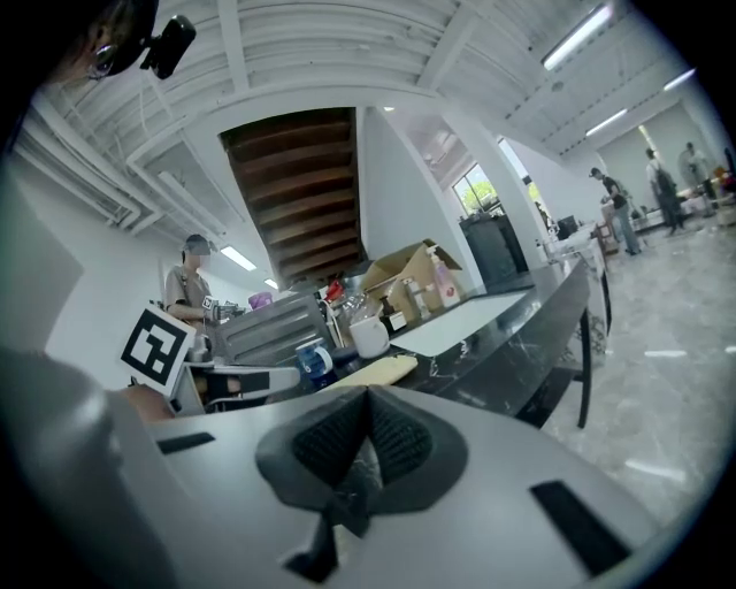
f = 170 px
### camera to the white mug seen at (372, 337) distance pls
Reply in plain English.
It's roughly 0.41 m from the lens.

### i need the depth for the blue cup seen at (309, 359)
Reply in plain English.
0.37 m, roughly.

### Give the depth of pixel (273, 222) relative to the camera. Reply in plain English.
Roughly 1.71 m.

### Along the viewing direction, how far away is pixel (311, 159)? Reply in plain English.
It's roughly 1.43 m from the lens.

